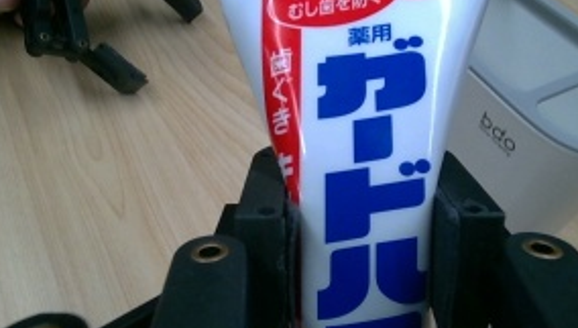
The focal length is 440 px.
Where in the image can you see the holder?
(564, 131)

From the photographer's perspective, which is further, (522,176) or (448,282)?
(522,176)

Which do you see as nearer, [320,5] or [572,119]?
[320,5]

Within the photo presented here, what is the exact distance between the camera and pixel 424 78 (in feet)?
0.247

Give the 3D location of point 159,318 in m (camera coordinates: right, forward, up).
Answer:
(-0.016, 0.057, -0.019)

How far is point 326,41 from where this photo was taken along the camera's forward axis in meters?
0.074

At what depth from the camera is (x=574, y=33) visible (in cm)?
21.0

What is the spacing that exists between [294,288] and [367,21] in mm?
49

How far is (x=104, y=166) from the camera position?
0.955 feet

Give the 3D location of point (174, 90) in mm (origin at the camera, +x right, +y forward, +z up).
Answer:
(-85, 334, 55)

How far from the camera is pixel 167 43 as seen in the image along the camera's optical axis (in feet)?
1.208

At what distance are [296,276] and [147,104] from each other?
27.0cm

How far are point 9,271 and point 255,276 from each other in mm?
228

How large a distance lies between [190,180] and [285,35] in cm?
22.2

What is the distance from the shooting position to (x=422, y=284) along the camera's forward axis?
0.272 ft

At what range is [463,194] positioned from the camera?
77 mm

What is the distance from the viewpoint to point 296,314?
84 millimetres

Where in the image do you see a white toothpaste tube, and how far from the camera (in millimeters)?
[363,117], 77 millimeters
